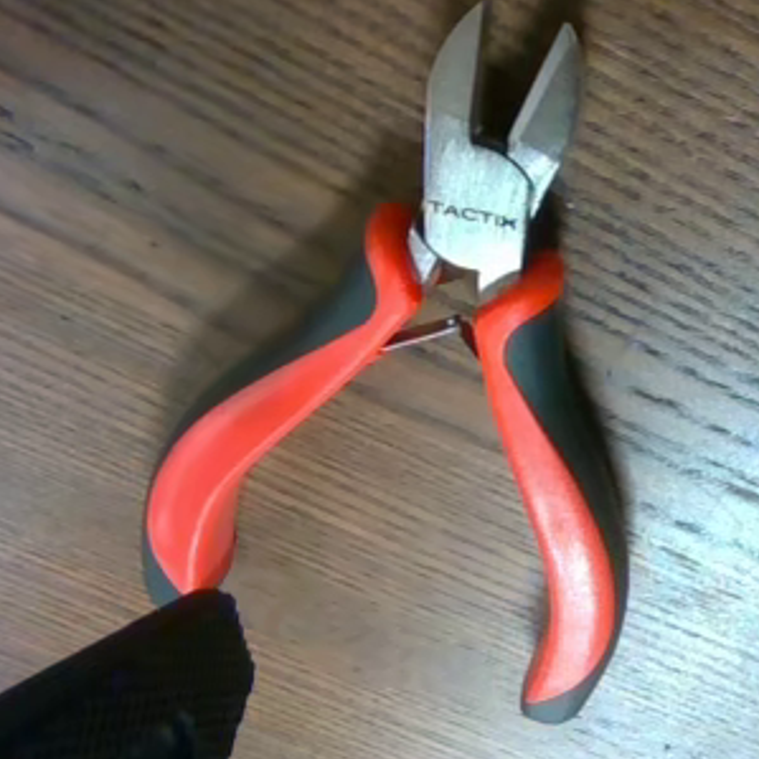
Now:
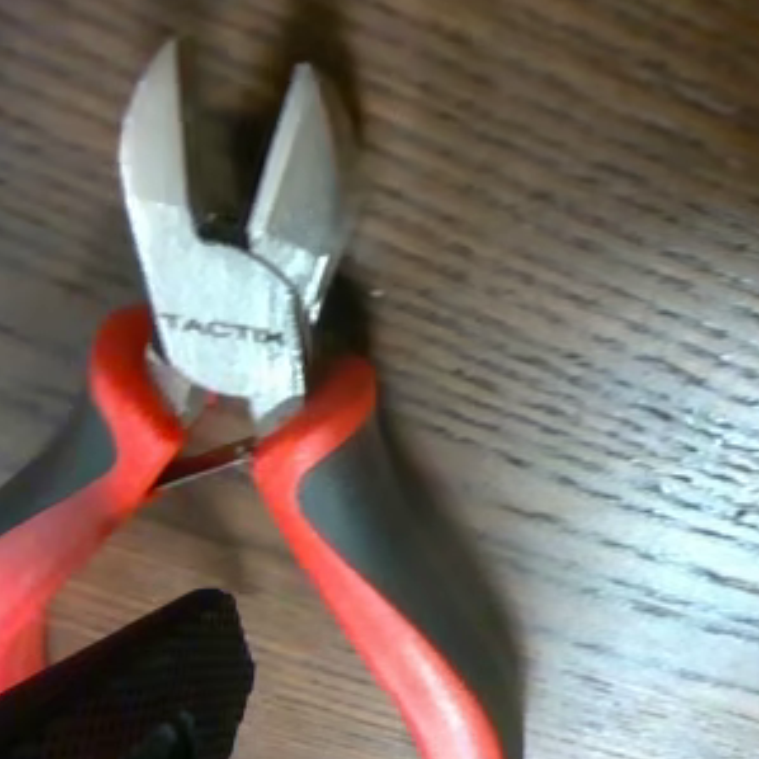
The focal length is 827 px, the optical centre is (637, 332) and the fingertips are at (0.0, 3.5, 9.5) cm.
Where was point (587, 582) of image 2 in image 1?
[692, 463]
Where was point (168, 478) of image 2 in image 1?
[395, 340]
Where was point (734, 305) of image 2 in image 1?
out of view
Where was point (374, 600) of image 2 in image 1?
[544, 444]
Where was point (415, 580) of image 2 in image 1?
[571, 435]
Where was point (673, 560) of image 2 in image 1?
out of view
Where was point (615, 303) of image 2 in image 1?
[749, 223]
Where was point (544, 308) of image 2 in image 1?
[695, 224]
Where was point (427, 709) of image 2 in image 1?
[567, 548]
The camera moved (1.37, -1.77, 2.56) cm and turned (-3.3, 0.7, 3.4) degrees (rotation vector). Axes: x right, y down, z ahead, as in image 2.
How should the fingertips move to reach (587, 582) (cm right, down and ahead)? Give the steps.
Same point in image 1: (692, 463)
Lens distortion: small
Without the rotation = (692, 463) rotated by (3.3, -0.7, -3.4) degrees = (688, 411)
Parallax in y = 411 − 582 = -171 px
Pixels from centre = 411 − 332 = 79 px
Depth = (focal length × move down − pixels from centre × move ahead) / parallax = (827 × (-1.77) − 79 × 2.56) / (-171) = (-1463.79 − 202.24) / (-171) = -1666.03 / (-171) = 9.7 cm
Right of the camera = (x − centre x) × depth / focal length = (587 − 637) × 9.7 / 827 = -0.6 cm
Down from the camera = (y − centre y) × depth / focal length = (582 − 332) × 9.7 / 827 = 2.9 cm
From the fingertips = (right, down, depth) − fingertips = (-0.6, 2.9, 9.7) − (0.0, 3.5, 9.5) = (-0.6, -0.6, 0.2) cm
Would closing now pinch that exact spot? yes
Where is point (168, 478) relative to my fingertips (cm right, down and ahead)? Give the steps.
Same point in image 1: (395, 340)
Lens distortion: small
Without the rotation = (395, 340) rotated by (3.3, -0.7, -3.4) degrees = (383, 307)
Parallax in x = 383 − 168 = 215 px
Pixels from centre = 383 − 637 = -254 px
Depth = (focal length × move right − pixels from centre × move ahead) / parallax = (827 × 1.37 − (-254) × 2.56) / 215 = (1132.99 − (-650.24)) / 215 = 1783.23 / 215 = 8.3 cm
Right of the camera = (x − centre x) × depth / focal length = (168 − 637) × 8.3 / 827 = -4.7 cm
Down from the camera = (y − centre y) × depth / focal length = (478 − 332) × 8.3 / 827 = 1.5 cm
From the fingertips = (right, down, depth) − fingertips = (-4.7, 1.5, 8.3) − (0.0, 3.5, 9.5) = (-4.7, -2.0, -1.2) cm
Would closing now pinch that exact spot? no
